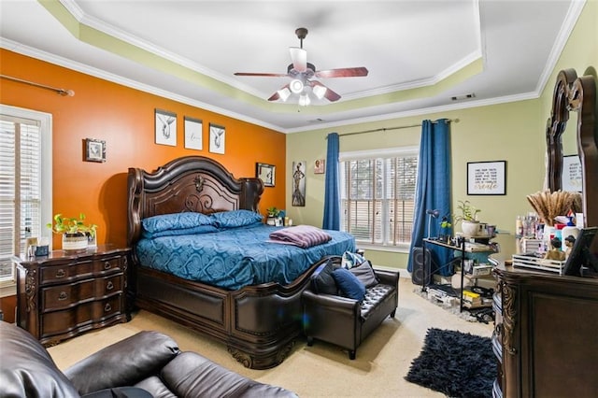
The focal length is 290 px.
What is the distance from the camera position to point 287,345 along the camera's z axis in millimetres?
2621

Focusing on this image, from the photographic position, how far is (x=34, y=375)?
0.72 m

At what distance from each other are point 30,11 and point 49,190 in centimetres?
169

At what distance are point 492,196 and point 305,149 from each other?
3.49 m

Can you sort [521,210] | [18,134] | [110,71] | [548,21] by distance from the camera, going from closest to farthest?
[548,21] < [18,134] < [110,71] < [521,210]

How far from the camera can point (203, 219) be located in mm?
4160

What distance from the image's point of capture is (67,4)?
2.65 m

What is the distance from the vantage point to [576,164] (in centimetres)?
215

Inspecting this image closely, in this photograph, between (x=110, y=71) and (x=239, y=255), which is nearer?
(x=239, y=255)

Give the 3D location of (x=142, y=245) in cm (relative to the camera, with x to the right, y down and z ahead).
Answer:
(-188, 56, 354)

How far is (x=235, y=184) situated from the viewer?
514cm

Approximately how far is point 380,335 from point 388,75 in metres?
3.38

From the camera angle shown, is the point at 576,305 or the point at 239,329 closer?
the point at 576,305

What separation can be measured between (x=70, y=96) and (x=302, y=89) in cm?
263

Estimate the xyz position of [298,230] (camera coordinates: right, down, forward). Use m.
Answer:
(-0.01, 0.36, 3.36)

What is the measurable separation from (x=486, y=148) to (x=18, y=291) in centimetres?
593

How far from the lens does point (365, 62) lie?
3752 millimetres

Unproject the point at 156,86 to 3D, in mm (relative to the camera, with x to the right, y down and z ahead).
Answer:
(-1961, -1549, 4047)

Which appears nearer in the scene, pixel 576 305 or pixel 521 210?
pixel 576 305

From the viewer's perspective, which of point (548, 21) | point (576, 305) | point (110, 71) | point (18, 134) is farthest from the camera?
point (110, 71)

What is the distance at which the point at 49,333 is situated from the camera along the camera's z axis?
274 cm

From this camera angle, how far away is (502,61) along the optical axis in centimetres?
316

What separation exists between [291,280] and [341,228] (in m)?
3.16
